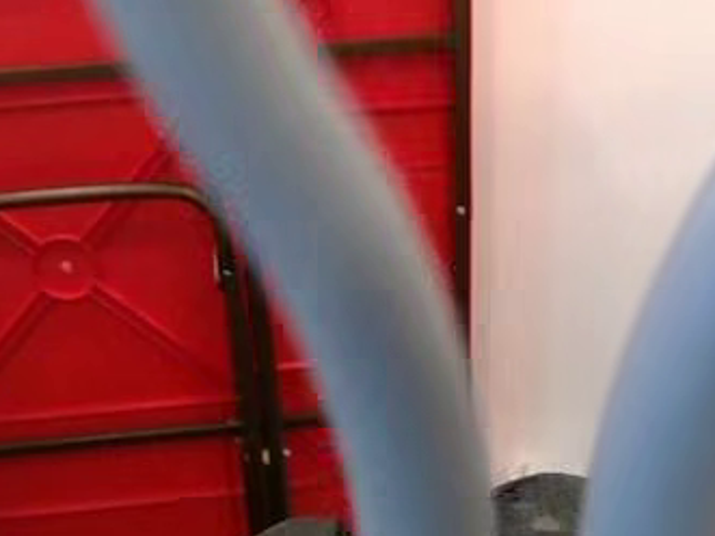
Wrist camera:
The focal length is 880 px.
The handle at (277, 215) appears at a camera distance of 0.047 meters.
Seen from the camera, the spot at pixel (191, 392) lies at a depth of 0.959 meters.
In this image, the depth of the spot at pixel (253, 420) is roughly 0.947 meters.
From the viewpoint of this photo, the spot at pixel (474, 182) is 0.934 meters away.
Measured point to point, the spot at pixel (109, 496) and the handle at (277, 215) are 1.021 meters apart.
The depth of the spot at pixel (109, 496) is 0.993 meters.
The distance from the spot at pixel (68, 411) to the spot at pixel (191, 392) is 0.136 meters.
